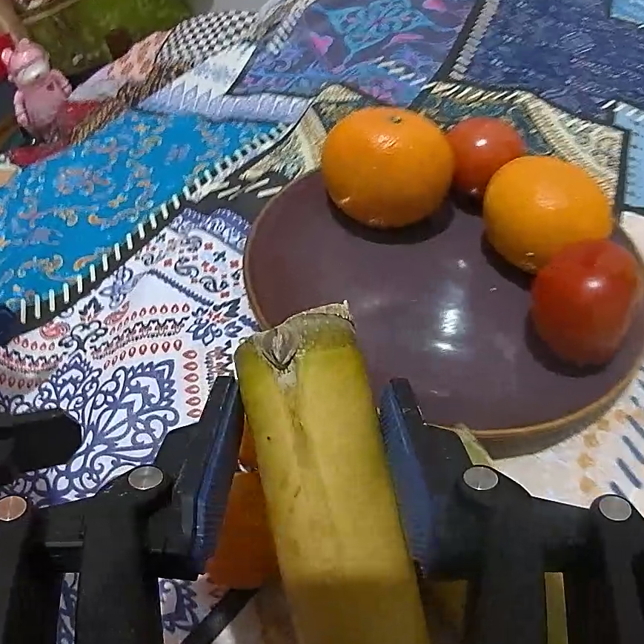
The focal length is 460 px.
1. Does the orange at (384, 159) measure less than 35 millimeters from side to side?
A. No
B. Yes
A. No
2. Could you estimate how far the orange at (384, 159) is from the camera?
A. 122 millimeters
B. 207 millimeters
B. 207 millimeters
